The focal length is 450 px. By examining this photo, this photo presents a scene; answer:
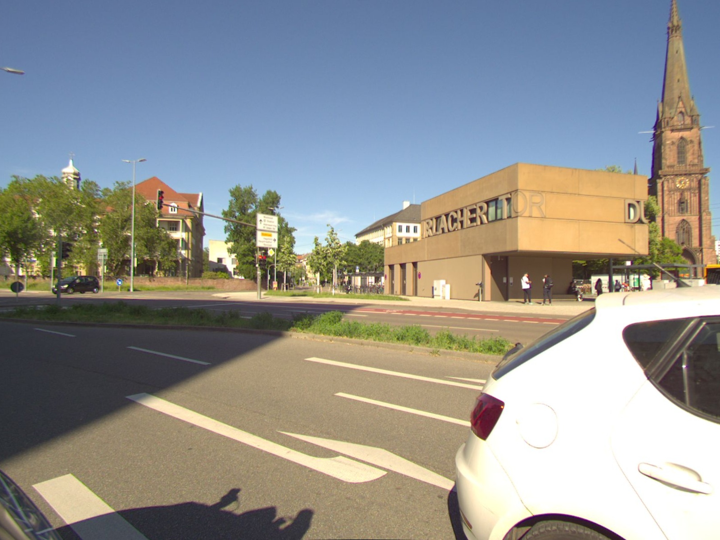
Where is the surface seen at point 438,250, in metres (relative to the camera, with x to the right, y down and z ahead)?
(5.84, -1.38, 33.23)

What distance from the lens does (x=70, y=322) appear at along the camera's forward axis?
13.7m

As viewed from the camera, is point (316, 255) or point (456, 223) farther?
point (316, 255)

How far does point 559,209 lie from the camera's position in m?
24.8

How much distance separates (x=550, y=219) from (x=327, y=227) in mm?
17646

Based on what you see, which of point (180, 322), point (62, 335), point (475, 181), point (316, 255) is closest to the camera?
point (62, 335)

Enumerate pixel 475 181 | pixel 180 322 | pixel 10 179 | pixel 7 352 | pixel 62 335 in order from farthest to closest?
pixel 10 179
pixel 475 181
pixel 180 322
pixel 62 335
pixel 7 352

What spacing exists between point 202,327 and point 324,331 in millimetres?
3420

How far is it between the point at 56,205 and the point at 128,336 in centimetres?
8028

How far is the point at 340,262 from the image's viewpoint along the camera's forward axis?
36.0m

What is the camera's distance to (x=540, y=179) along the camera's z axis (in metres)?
24.6

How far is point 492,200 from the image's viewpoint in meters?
26.8

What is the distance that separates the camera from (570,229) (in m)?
25.1

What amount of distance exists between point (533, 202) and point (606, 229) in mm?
5056

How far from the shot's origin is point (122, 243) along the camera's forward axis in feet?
256

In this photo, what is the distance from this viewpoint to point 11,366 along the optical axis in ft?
25.1

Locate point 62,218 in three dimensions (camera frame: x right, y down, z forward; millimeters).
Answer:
(-49615, -8358, 75569)

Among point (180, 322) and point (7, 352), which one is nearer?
point (7, 352)

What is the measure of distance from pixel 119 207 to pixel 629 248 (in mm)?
76623

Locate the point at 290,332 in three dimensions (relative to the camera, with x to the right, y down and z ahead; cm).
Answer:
(-166, 144, 1069)

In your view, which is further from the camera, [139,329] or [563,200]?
[563,200]

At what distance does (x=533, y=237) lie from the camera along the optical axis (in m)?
24.4

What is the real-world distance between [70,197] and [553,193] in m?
79.3
